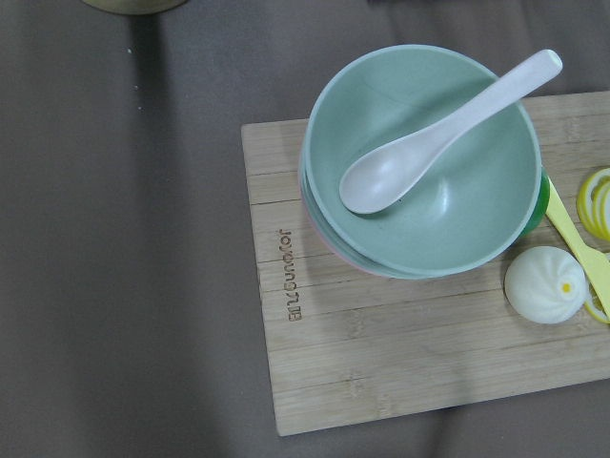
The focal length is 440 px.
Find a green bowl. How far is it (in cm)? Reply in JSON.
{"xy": [471, 205], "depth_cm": 28.6}
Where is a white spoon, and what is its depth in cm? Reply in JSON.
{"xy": [388, 171], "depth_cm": 28.3}
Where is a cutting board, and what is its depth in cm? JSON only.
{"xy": [365, 347], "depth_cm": 34.1}
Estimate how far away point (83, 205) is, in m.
0.34
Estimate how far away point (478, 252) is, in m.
0.25
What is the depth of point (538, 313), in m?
0.33
